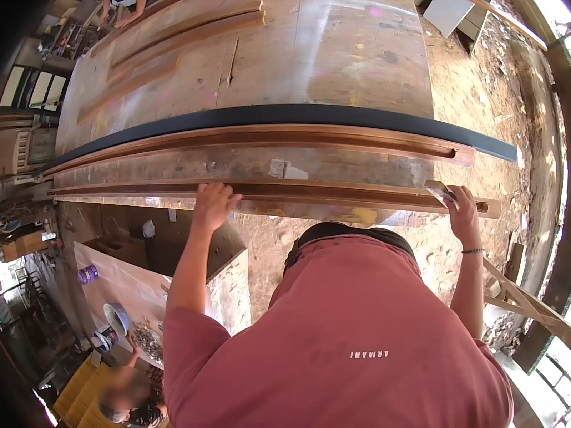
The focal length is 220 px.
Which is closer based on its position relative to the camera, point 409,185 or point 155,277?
point 409,185

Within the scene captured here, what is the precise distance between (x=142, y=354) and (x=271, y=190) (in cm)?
141.5

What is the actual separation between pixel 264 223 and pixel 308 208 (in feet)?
3.06

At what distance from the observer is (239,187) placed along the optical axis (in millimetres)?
619

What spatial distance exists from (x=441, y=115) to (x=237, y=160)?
1.37 m

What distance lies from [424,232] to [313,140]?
111.6cm

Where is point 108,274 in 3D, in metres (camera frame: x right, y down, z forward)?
(-1.112, 0.358, 0.988)

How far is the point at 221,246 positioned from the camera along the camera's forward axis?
1578 millimetres

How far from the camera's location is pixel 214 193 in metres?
0.56

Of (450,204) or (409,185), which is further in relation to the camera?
(409,185)

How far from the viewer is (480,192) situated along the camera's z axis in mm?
1063

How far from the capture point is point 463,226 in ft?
1.22

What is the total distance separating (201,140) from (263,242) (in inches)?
39.26

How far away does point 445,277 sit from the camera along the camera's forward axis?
126.5 cm

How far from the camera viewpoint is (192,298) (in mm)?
411

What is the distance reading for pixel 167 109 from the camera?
669 mm

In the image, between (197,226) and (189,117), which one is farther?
(189,117)

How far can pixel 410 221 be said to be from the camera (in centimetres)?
56.3

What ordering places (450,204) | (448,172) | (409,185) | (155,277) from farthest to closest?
(448,172)
(155,277)
(409,185)
(450,204)

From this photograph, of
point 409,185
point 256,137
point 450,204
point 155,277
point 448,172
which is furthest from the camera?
point 448,172

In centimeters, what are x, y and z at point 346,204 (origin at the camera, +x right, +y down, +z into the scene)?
(16.7, -2.7, 59.0)

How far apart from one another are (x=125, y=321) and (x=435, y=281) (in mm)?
2158

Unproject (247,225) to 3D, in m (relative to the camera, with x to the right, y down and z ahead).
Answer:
(-0.270, 0.080, 1.548)
